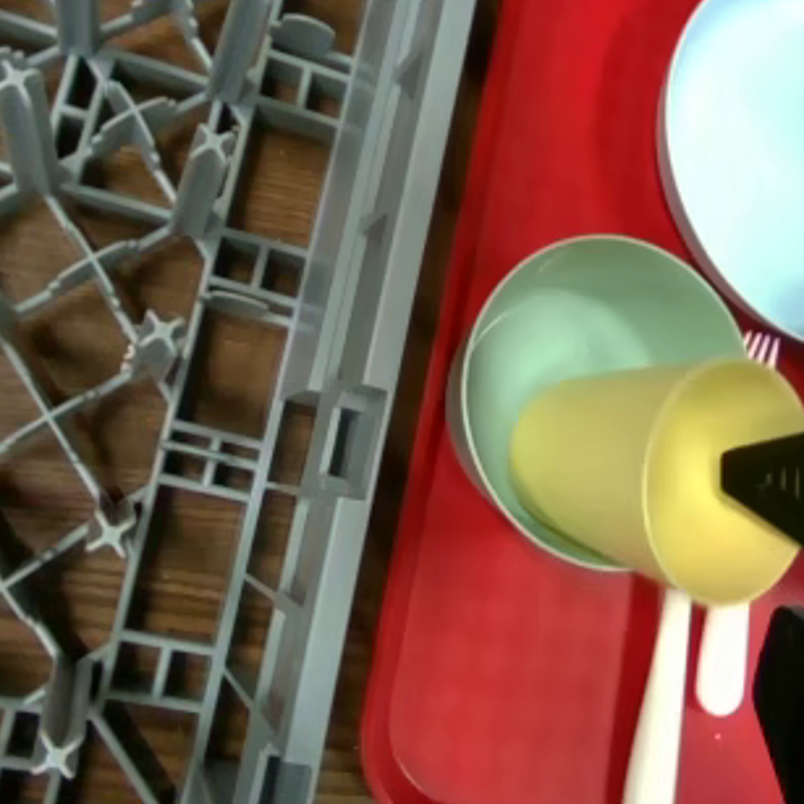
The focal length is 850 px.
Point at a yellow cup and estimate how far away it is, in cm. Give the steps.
Location: (627, 436)
Edge pixels: (645, 576), (666, 367)
Apparent span = √((666 - 645)² + (576 - 367)²) = 210 px
Real span ≈ 6.7 cm
Distance from the camera = focal length × real span / apparent span = 850 × 6.7 / 210 = 27.1 cm
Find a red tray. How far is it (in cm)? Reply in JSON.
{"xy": [517, 635], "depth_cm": 33.2}
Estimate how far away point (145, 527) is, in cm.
28.7
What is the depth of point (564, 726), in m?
0.333
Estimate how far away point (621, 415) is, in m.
0.268
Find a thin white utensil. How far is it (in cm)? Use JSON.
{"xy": [721, 666], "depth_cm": 34.5}
